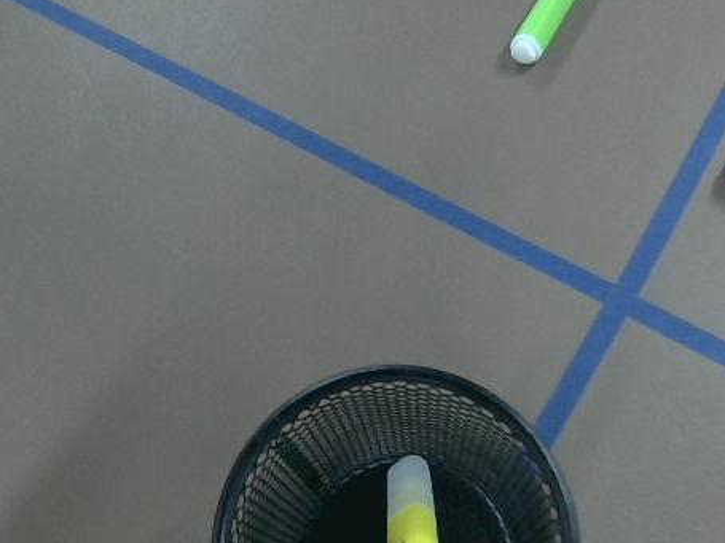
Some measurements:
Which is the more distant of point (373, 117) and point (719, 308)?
point (373, 117)
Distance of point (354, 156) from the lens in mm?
339 mm
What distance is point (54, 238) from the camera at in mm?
335 mm
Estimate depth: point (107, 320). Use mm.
315 mm
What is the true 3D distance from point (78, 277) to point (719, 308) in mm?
268 mm
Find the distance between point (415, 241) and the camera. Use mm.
318 mm
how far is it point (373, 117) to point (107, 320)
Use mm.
150 mm
